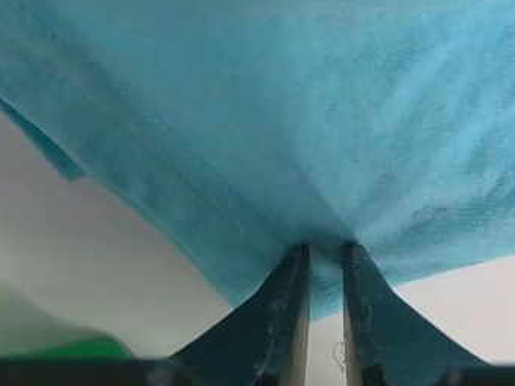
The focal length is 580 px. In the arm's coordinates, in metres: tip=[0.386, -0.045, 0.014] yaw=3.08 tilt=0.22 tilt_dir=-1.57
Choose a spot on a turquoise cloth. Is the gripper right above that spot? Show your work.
Turquoise cloth: at (448, 43)
Where the gripper would land: (324, 253)
Gap right in the image ≈ 0.026 m
Gap up in the image ≈ 0.057 m
Image right, in the arm's axes = (cos(yaw), sin(yaw)) = (cos(3.08), sin(3.08)) = (-0.998, 0.062)
Image up, in the arm's axes = (-sin(yaw), cos(yaw)) = (-0.062, -0.998)
Move = gap right * image right + gap up * image up = 0.026 * (-0.998, 0.062) + 0.057 * (-0.062, -0.998) = (-0.029, -0.055) m
Target = tip + move = (0.386, -0.045) + (-0.029, -0.055) = (0.357, -0.100) m
Length of the move = sqrt((-0.029)^2 + (-0.055)^2) = 0.062 m
Lined up (within 0.02 m)? 0.062 >= 0.02, so no
